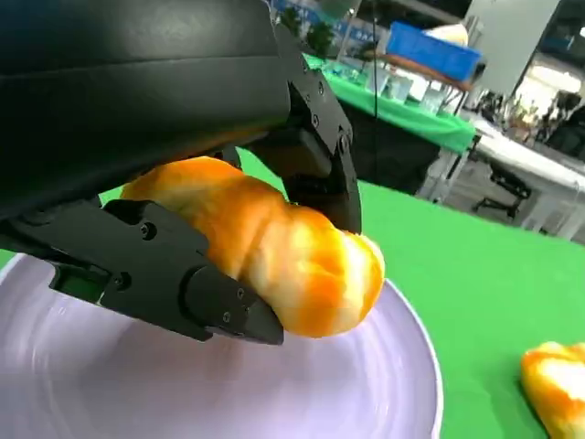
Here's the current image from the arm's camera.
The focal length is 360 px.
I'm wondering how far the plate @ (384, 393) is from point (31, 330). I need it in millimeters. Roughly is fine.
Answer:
154
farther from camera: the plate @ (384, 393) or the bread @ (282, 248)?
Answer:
plate
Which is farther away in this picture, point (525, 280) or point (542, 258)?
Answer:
point (542, 258)
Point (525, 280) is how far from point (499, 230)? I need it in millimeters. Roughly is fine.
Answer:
145
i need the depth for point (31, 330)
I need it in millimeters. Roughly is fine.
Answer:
138
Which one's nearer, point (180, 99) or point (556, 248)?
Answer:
point (180, 99)
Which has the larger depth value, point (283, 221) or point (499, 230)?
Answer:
point (499, 230)
